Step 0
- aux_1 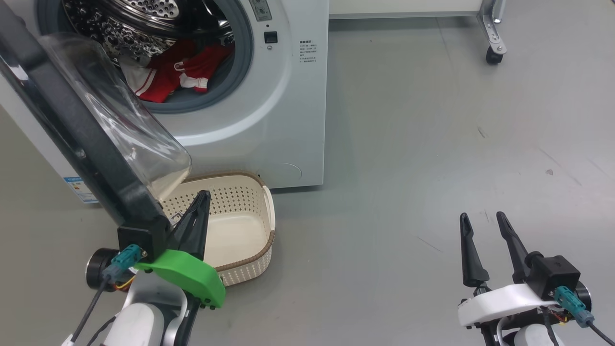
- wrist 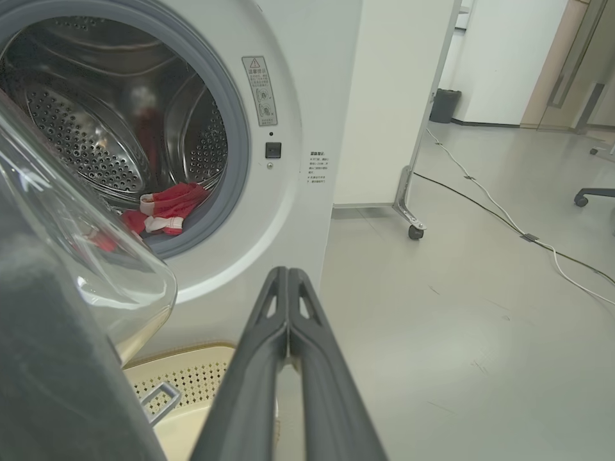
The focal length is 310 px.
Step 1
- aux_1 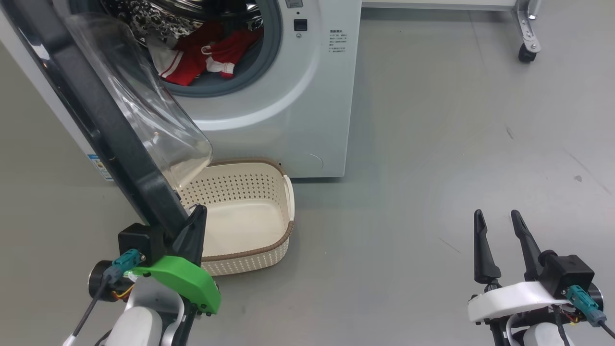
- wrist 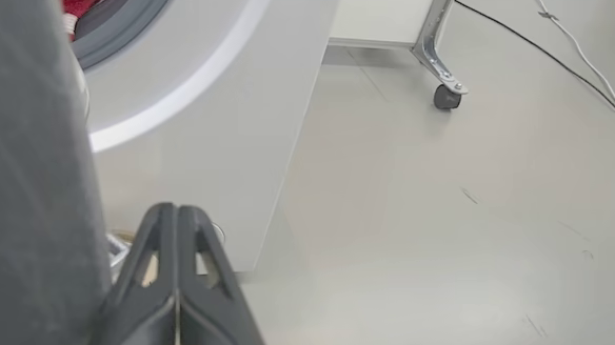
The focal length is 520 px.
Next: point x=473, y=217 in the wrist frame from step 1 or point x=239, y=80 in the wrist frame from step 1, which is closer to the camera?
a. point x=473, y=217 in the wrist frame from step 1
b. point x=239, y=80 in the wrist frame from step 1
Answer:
b
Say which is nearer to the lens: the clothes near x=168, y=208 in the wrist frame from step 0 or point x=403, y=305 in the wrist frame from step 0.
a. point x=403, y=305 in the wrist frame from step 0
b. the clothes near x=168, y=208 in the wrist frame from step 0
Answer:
b
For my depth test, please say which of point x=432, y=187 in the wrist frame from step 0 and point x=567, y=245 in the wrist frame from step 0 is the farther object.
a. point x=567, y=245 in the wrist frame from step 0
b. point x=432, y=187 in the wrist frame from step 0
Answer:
b
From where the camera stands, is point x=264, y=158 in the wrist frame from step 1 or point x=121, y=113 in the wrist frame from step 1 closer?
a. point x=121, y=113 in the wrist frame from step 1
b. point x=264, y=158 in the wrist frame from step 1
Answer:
a
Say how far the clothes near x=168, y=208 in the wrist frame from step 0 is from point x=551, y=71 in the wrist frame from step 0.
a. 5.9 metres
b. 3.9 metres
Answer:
b
